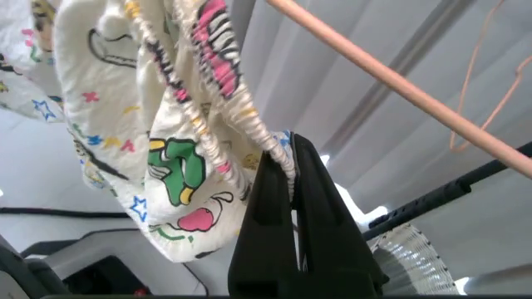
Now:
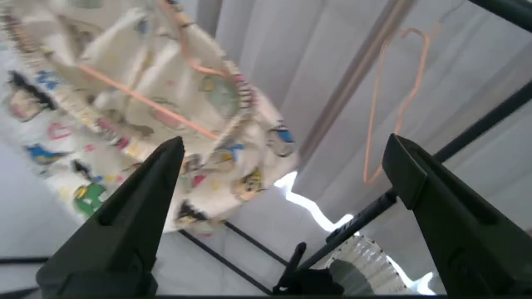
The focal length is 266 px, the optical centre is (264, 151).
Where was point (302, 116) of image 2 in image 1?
[348, 95]
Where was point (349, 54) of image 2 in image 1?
[414, 26]
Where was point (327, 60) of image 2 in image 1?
[386, 32]
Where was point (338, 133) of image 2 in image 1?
[386, 116]
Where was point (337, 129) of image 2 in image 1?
[385, 112]
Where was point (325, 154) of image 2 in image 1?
[367, 138]
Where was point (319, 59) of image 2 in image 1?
[377, 30]
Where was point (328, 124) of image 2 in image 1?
[376, 106]
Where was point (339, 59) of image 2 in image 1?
[401, 31]
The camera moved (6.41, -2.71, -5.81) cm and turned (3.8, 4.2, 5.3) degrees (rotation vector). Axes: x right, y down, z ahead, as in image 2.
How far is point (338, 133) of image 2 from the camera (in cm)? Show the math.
In image 1: (386, 116)
Lens distortion: small
Without the rotation = (386, 116) rotated by (-3.8, -4.2, -5.3) degrees = (360, 125)
Parallax in x = 360 − 338 = 22 px
Pixels from centre = 360 − 264 = 96 px
Depth = (focal length × move right − pixels from centre × move ahead) / parallax = (266 × 6.41 − 96 × (-5.81)) / 22 = (1705.06 − (-557.76)) / 22 = 2262.82 / 22 = 102.9 cm
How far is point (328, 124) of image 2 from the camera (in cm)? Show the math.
In image 1: (376, 106)
Lens distortion: small
Without the rotation = (376, 106) rotated by (-3.8, -4.2, -5.3) degrees = (349, 116)
Parallax in x = 349 − 328 = 21 px
Pixels from centre = 349 − 264 = 85 px
Depth = (focal length × move right − pixels from centre × move ahead) / parallax = (266 × 6.41 − 85 × (-5.81)) / 21 = (1705.06 − (-493.85)) / 21 = 2198.91 / 21 = 104.7 cm
